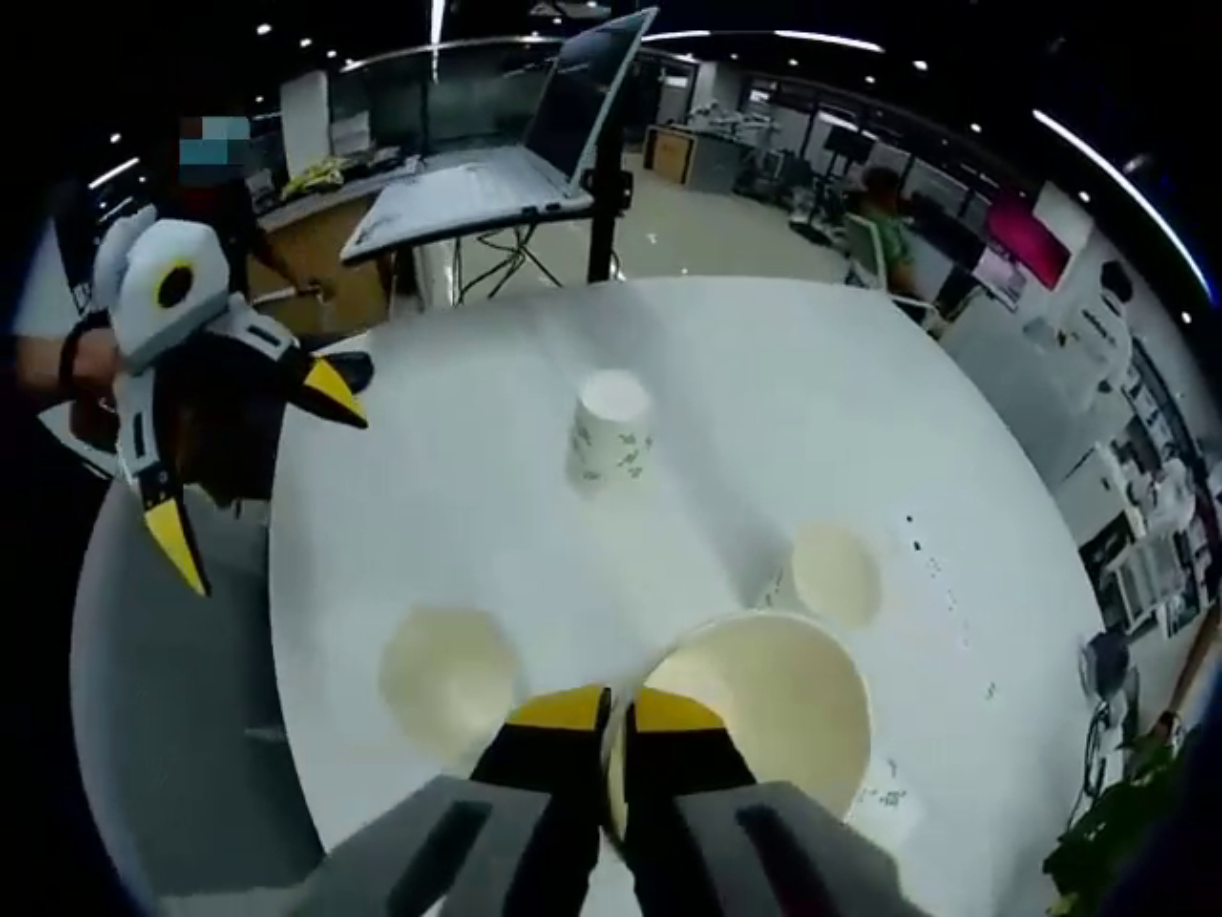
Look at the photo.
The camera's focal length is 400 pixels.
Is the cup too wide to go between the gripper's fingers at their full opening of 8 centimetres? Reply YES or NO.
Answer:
NO
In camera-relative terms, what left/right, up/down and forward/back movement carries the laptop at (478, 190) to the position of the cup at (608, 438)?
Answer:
Right: 16.4 centimetres, down: 33.4 centimetres, back: 9.5 centimetres
